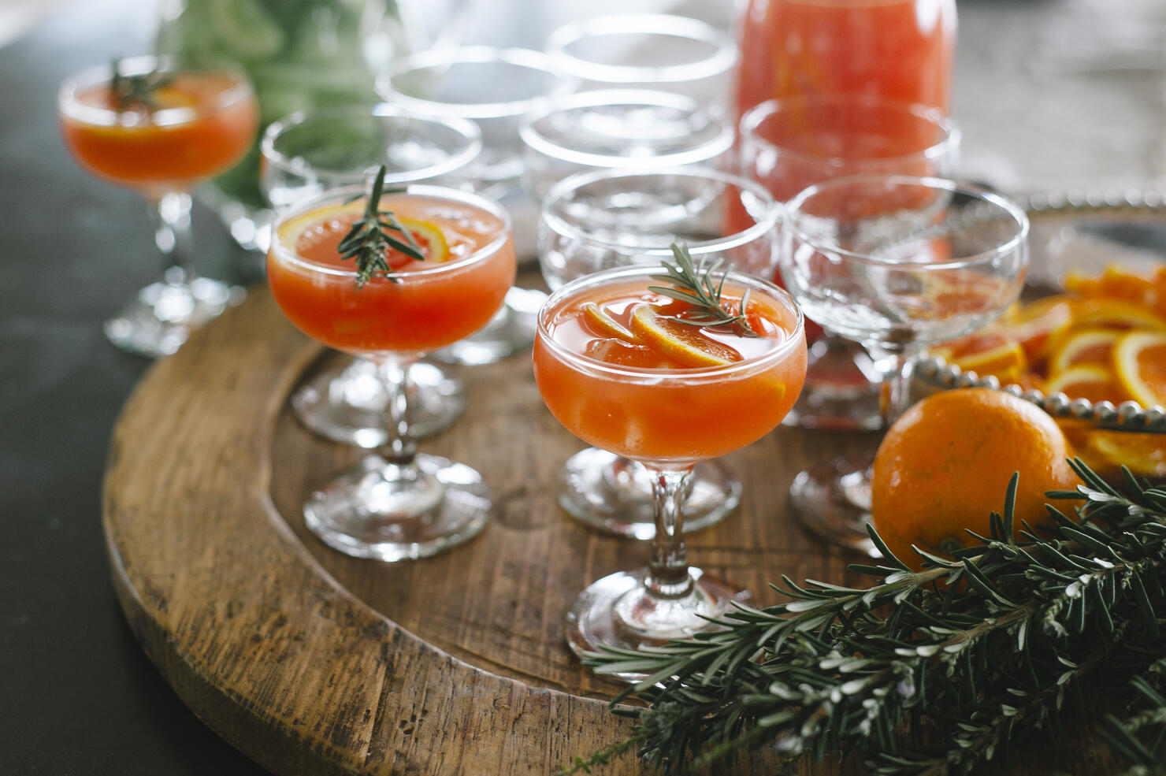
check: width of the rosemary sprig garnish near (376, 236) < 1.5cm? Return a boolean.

false

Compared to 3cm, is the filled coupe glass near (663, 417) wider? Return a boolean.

true

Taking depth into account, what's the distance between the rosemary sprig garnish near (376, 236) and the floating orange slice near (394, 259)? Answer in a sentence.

The floating orange slice near (394, 259) lies at a distance from the rosemary sprig garnish near (376, 236) of about 1.4cm.

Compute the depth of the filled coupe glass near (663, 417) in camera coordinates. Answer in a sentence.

The distance between the lens and the filled coupe glass near (663, 417) is 58.8cm.

